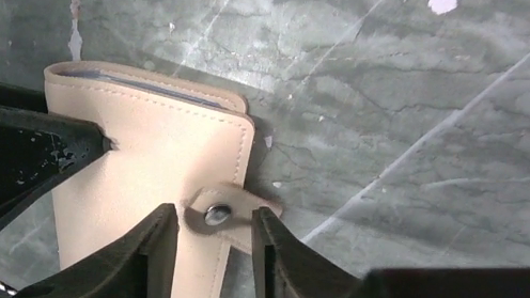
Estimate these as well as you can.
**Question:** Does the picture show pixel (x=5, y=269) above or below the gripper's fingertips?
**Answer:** In the picture, pixel (x=5, y=269) is below the gripper's fingertips.

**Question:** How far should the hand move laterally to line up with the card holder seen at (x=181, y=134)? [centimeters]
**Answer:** Measured left/right from the fingertips, the card holder seen at (x=181, y=134) sits 1.4 centimeters left.

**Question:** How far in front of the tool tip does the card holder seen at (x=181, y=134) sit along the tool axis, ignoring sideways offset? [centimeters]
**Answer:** Projected onto the approach axis, the distance from the fingertips to the card holder seen at (x=181, y=134) comes to 1.9 centimeters.

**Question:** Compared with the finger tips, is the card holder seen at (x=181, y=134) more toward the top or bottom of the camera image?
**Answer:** The card holder seen at (x=181, y=134) is nearer the top of the camera image than the finger tips.

